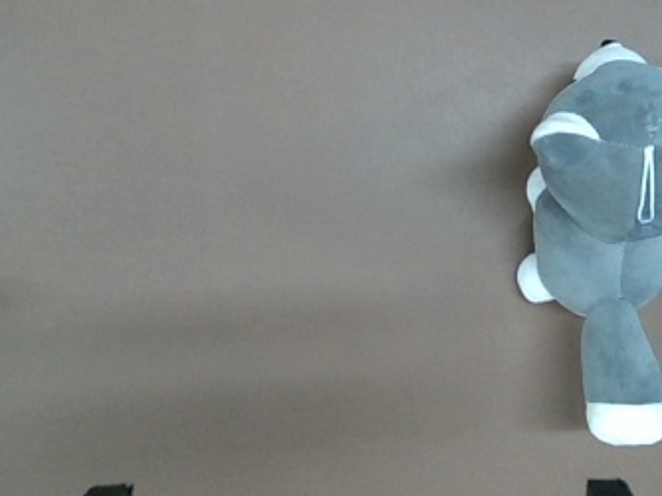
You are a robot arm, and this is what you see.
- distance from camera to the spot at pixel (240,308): 632 mm
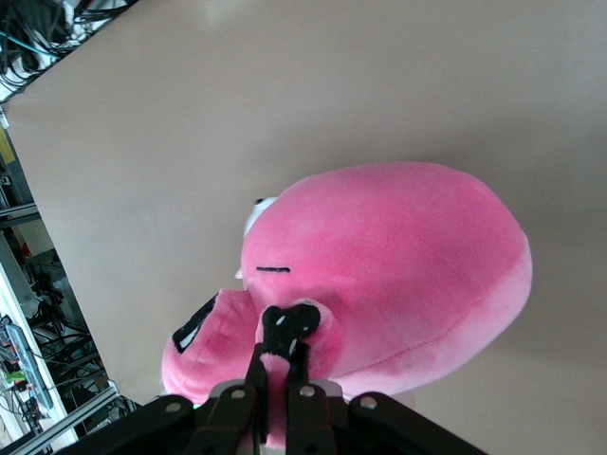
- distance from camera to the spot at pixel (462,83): 445 mm
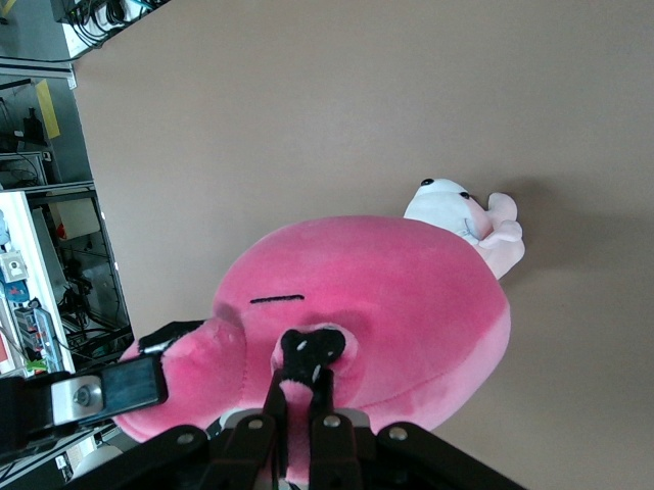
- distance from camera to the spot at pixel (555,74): 448 mm
